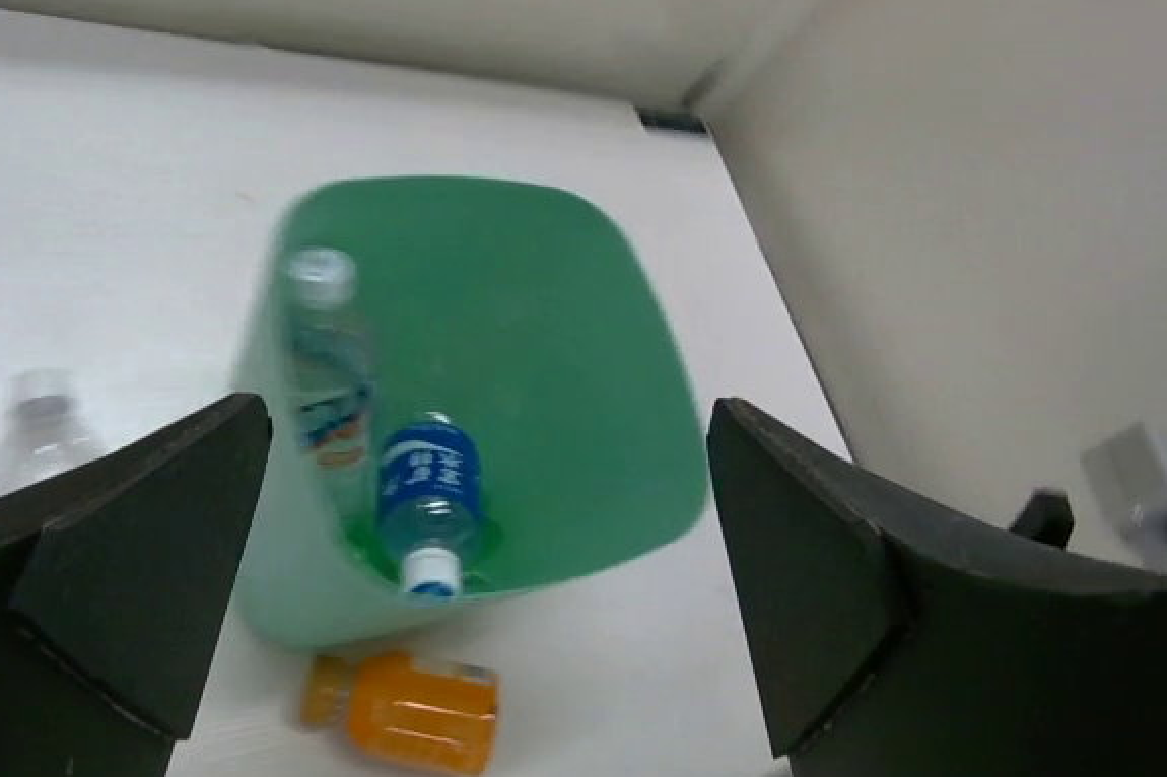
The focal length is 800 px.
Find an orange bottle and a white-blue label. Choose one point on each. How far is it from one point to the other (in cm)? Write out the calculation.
Orange bottle: at (421, 713), depth ≈ 47.5 cm
White-blue label: at (431, 457), depth ≈ 47.5 cm
Offset across the image ≈ 15.4 cm
Depth offset = 47.5 − 47.5 = 0.0 cm
Distance = √(offset across the image² + depth offset²) = √(15.4² + 0.0²) = 15.4 cm
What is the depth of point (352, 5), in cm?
73.8
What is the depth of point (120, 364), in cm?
54.3
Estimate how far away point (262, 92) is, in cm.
70.9
